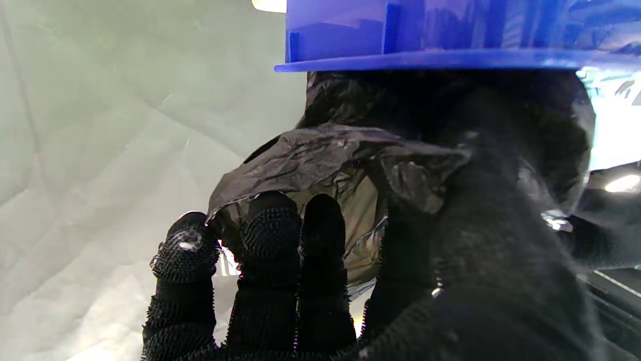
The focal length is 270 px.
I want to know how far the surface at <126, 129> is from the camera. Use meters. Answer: 0.451 m
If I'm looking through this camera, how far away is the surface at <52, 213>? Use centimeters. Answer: 43.4 cm
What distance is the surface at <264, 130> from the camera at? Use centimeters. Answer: 57.8 cm
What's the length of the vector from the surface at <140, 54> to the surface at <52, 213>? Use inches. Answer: 11.5 in
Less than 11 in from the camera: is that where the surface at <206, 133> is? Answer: no
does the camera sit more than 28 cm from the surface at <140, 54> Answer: yes
